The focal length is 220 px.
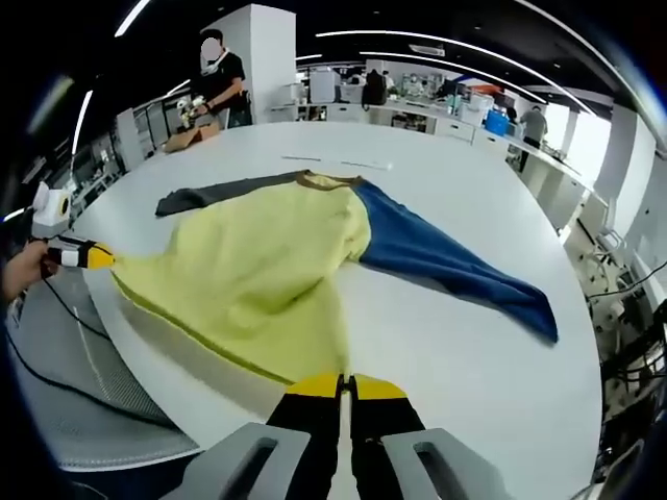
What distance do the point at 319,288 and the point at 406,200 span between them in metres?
0.26

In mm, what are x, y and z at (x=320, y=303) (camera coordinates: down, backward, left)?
(28, -182, 18)

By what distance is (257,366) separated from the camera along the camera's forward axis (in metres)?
0.15

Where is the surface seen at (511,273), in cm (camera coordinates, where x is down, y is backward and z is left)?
(0.4, -24.8, -24.2)

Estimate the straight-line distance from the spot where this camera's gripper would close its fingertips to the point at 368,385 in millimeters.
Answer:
39

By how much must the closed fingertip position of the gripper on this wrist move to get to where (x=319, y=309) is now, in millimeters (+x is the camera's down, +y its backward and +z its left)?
(-23, -51, 30)

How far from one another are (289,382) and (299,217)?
0.23 meters

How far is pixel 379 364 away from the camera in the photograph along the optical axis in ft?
0.58

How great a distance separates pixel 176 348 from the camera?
17.4 cm

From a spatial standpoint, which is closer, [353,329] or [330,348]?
[330,348]

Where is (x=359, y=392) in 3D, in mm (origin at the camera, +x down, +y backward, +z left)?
(52, -84, -7)

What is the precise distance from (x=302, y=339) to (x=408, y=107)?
276.8 centimetres

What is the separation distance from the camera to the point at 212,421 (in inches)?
5.18

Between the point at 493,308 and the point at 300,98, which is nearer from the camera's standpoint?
the point at 493,308

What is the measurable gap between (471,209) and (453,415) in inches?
14.06

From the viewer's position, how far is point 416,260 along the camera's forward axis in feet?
0.82

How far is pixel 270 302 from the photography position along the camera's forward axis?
187mm

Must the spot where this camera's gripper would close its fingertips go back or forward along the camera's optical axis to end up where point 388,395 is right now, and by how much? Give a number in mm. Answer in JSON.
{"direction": "back", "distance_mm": 47}

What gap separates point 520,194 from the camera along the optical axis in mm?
451

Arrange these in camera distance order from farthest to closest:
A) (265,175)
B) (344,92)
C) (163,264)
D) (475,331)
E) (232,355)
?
(344,92) > (265,175) > (163,264) > (475,331) > (232,355)

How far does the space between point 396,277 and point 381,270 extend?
0.063ft

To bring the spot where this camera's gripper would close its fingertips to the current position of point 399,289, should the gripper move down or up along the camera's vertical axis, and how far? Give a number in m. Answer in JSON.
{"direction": "up", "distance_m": 0.035}

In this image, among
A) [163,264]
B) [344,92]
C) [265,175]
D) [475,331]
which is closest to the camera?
[475,331]

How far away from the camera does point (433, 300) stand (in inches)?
8.71

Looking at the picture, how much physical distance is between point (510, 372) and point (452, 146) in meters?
0.86

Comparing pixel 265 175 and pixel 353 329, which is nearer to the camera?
pixel 353 329

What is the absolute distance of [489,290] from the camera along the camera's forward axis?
213mm
